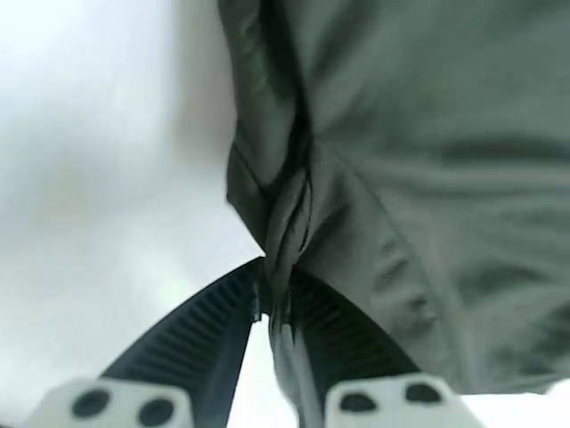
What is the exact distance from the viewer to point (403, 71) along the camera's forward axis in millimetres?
145

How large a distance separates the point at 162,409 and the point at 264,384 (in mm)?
108

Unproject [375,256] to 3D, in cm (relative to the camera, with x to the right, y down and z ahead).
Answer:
(3.3, 1.7, 16.2)

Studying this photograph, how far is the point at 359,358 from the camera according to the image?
87 millimetres

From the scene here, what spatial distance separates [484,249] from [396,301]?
4.3cm

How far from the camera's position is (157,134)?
0.484 feet

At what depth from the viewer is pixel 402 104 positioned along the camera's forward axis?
0.487ft

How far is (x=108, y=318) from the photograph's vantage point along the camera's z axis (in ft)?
0.517

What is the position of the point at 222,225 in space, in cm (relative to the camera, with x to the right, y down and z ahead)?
(-2.8, 0.4, 15.7)

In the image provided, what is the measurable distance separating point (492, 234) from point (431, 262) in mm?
28

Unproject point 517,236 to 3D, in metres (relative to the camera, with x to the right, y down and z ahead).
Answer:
(0.095, 0.009, 0.171)

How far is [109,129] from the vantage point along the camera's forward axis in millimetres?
145

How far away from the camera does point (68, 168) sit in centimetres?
14.5

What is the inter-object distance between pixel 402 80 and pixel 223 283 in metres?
0.096

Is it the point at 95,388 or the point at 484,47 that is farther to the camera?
the point at 484,47

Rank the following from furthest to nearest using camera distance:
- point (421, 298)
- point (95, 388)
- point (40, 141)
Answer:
point (421, 298) → point (40, 141) → point (95, 388)

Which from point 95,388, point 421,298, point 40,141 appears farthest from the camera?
point 421,298

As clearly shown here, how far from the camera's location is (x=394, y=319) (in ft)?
0.568

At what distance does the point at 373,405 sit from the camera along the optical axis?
73mm

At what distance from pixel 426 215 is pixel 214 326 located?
10.1 cm

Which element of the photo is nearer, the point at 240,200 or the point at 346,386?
the point at 346,386

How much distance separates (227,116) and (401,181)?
0.071m
